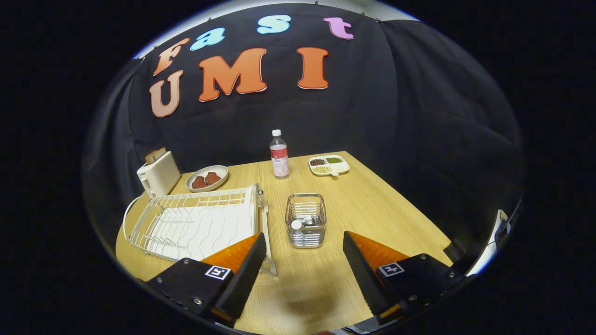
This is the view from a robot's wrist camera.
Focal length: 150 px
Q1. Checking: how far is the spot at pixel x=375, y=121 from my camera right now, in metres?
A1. Looks like 0.730 m.

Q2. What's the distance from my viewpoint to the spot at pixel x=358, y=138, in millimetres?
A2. I'd say 803 mm.

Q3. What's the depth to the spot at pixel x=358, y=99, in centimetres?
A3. About 68.0 cm from the camera.

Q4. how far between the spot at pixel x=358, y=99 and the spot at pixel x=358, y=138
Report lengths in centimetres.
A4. It's about 25.7 cm.

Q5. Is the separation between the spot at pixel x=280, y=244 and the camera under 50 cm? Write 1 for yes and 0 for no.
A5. 1

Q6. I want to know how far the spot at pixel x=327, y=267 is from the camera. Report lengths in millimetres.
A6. About 227 mm.

